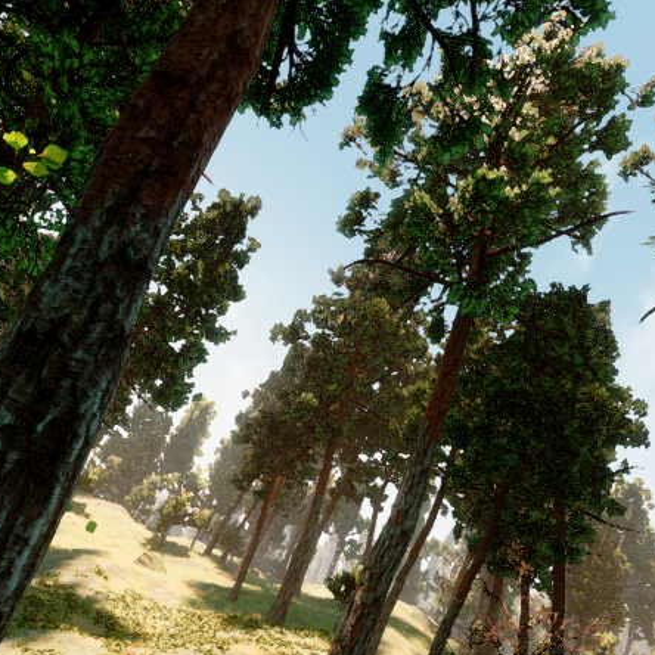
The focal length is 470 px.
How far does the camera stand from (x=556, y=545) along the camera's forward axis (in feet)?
62.3

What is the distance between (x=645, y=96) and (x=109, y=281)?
24951 millimetres

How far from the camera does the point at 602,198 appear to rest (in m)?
30.6

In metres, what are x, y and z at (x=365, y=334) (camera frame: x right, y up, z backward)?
(3.32, -0.82, -42.72)

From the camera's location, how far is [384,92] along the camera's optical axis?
1135 centimetres

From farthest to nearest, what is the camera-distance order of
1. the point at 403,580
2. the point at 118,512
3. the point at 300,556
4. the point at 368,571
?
the point at 118,512
the point at 300,556
the point at 403,580
the point at 368,571

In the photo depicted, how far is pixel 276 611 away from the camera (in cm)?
3466

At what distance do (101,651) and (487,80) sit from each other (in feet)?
83.8

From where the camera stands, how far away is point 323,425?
39.4 m

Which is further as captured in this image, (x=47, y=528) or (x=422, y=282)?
(x=422, y=282)

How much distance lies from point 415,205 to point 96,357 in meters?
17.2

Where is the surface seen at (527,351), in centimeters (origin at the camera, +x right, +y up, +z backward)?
(1027, -140, -2479)

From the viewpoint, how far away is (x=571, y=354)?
2484 cm

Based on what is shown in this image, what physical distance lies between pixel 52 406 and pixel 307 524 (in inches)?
1546

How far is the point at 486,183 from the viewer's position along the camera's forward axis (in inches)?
608

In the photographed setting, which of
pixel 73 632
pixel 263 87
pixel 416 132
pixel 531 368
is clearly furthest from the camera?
pixel 416 132

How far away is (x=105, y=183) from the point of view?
10.2 ft

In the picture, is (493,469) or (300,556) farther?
(300,556)

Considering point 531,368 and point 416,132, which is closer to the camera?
point 531,368

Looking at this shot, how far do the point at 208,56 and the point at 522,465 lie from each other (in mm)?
21975

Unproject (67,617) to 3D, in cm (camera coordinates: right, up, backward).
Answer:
(-1471, -1639, -2443)

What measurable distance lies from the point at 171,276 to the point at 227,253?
5.75 meters

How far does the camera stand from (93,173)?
3243mm
